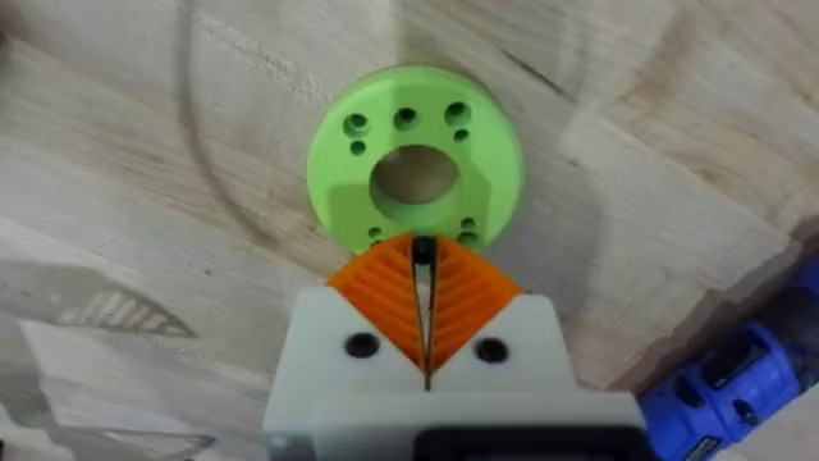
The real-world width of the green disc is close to 83 millimetres.
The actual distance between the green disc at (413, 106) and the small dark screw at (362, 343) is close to 86 millimetres.
